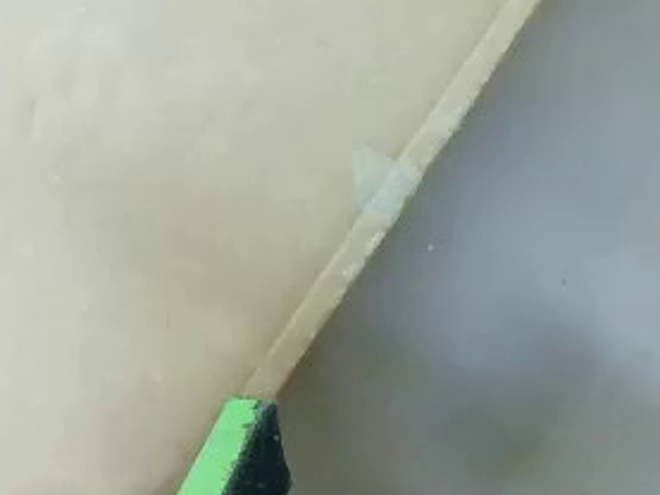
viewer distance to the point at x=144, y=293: 14.7 centimeters
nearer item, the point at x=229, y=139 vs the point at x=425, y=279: the point at x=229, y=139
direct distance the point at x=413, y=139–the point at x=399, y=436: 13.1 centimeters
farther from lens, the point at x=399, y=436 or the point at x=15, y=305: the point at x=399, y=436
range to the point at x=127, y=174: 14.4 centimeters
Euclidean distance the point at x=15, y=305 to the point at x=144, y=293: 2.3 centimeters
